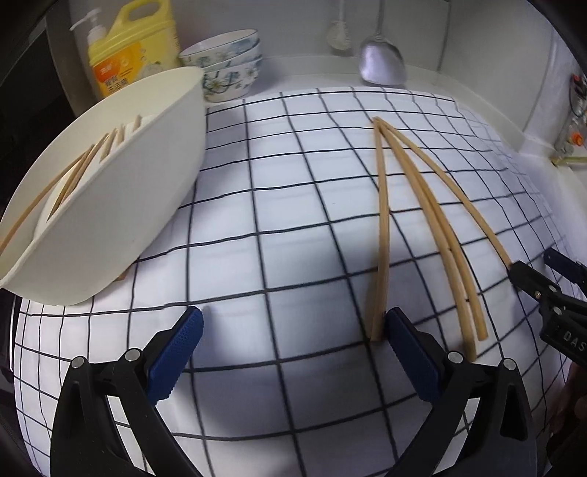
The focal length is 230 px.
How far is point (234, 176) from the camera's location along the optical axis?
17.2cm

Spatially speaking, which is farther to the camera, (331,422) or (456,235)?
(456,235)

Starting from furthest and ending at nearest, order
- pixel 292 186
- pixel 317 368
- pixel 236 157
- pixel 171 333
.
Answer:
1. pixel 236 157
2. pixel 292 186
3. pixel 317 368
4. pixel 171 333

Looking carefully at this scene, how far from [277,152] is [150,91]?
0.684ft

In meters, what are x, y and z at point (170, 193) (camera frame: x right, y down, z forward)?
(-0.081, -0.034, 0.129)

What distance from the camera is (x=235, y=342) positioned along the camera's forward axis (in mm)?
107

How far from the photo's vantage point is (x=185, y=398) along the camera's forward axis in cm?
8.8

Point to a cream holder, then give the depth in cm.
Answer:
[121,206], 9.1 cm

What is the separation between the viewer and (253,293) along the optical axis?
4.78 inches

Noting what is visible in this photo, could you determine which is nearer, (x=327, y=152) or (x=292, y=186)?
(x=292, y=186)

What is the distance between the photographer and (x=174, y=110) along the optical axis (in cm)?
9.8

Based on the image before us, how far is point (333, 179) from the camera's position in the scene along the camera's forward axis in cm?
16.8

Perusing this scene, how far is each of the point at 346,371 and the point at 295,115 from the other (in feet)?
0.81

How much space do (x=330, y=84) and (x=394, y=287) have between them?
34.3cm

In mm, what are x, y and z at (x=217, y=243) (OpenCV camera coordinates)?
(-49, -2, 139)

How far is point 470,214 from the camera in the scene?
151mm

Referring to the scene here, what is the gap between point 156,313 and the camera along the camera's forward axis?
114 millimetres

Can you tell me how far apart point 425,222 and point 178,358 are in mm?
173
